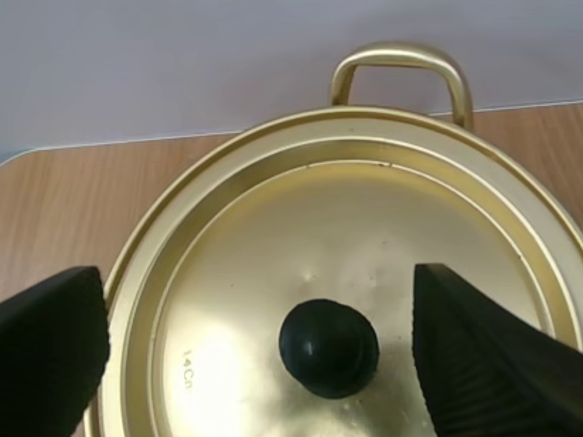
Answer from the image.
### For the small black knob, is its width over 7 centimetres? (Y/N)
N

